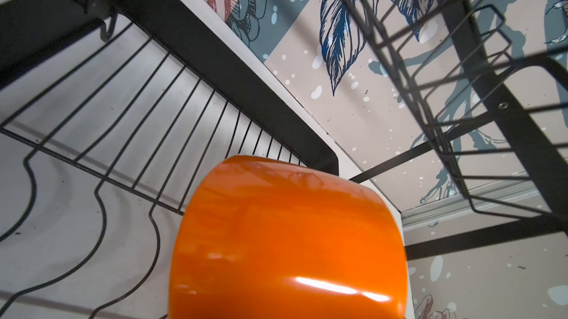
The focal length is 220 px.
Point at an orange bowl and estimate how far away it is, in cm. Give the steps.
Pixel: (288, 284)
Endpoints: (170, 274), (407, 274)
Span in pixels = 407 - 170 = 237 px
Actual span ≈ 7.5 cm
Distance = focal length · actual span / span in pixels = 220 · 7.5 / 237 = 7.0 cm
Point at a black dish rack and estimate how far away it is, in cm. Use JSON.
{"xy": [189, 44], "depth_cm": 22.8}
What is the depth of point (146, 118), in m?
0.19
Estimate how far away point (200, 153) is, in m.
0.23
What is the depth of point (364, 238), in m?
0.08
